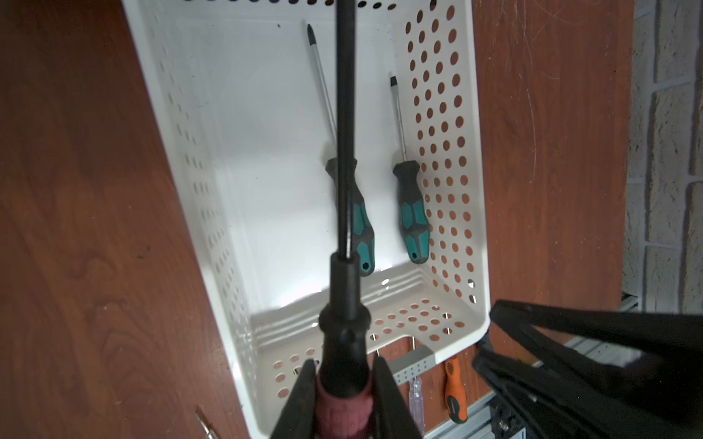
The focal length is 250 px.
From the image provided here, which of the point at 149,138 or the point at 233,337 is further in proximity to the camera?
the point at 149,138

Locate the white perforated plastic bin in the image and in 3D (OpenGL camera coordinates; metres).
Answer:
(445, 152), at (0.090, 0.062, -0.222)

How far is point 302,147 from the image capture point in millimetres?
226

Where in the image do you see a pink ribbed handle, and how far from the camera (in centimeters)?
(344, 416), 7.0 centimeters

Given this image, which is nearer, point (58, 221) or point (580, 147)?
point (58, 221)

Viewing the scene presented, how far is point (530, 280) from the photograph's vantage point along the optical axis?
0.383 m

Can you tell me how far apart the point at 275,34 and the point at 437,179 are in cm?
18.7

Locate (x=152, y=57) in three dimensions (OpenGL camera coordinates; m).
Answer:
(-0.093, 0.076, -0.119)

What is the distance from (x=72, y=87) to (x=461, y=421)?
497 mm

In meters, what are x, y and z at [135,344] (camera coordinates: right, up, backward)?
(-0.172, -0.091, -0.201)

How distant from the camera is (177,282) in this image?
0.206 m

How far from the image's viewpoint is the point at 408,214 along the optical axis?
0.249m

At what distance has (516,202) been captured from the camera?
1.149 ft

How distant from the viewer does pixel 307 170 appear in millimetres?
230

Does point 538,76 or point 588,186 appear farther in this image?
point 588,186

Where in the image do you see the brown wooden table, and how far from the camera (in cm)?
[76, 190], 17.7 cm

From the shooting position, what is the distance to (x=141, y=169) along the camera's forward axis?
7.44 inches

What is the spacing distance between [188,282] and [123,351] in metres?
0.069

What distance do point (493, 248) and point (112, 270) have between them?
16.32 inches

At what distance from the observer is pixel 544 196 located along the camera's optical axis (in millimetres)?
373
